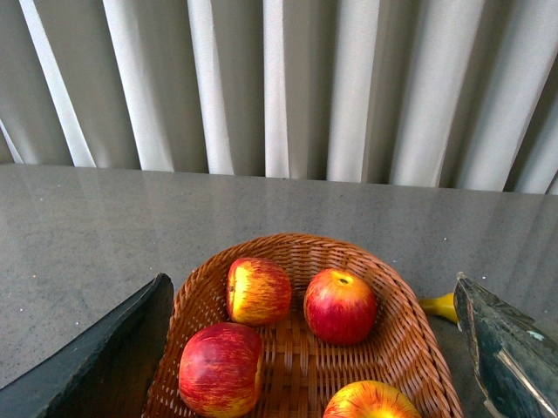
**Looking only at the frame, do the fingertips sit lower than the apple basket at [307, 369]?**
No.

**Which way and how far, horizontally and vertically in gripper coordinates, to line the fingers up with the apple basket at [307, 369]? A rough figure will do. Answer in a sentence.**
In the gripper's frame, pointing the fingers straight at the apple basket at [307, 369] calls for a shift of 2 cm right and 22 cm down.

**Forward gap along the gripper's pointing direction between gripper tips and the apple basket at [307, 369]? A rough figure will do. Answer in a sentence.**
Along where the gripper points, the separation between its tips and the apple basket at [307, 369] is 13 cm.

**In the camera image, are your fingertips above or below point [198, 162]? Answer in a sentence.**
In the camera image, the fingertips are below point [198, 162].

